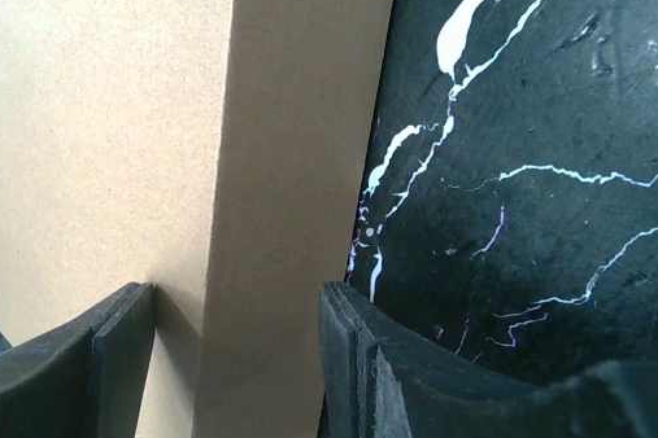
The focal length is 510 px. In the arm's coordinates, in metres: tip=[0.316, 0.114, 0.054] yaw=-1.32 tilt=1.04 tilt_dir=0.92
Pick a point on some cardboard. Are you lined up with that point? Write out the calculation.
Cardboard: at (174, 74)
Going straight down, the gripper lands at: (235, 291)
Gap right in the picture ≈ -0.001 m
Gap up in the picture ≈ 0.059 m
Picture right, in the arm's axes = (cos(yaw), sin(yaw)) = (cos(-1.32), sin(-1.32)) = (0.248, -0.969)
Picture up, in the arm's axes = (-sin(yaw), cos(yaw)) = (0.969, 0.248)
Move = gap right × picture right + gap up × picture up = -0.001 × (0.248, -0.969) + 0.059 × (0.969, 0.248) = (0.057, 0.016) m
New position = tip + move = (0.316, 0.114) + (0.057, 0.016) = (0.373, 0.130) m
Length of the move = √(0.057² + 0.016²) = 0.059 m
Lined up (within 0.02 m)? 0.059 ≥ 0.02, so no
